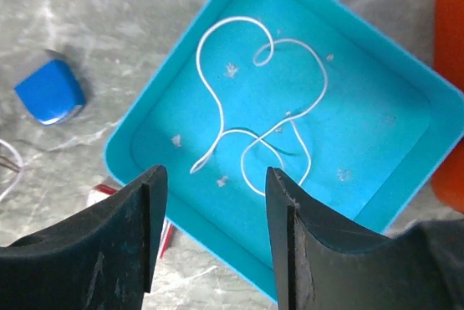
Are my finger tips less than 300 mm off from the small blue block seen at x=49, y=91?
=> yes
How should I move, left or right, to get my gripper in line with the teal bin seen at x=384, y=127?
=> Right, as far as I can tell.
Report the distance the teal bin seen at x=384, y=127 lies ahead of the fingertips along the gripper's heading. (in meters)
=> I'd say 0.103 m.
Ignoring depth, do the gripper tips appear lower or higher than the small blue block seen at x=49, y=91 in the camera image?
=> In the camera image, the gripper tips appear lower than the small blue block seen at x=49, y=91.
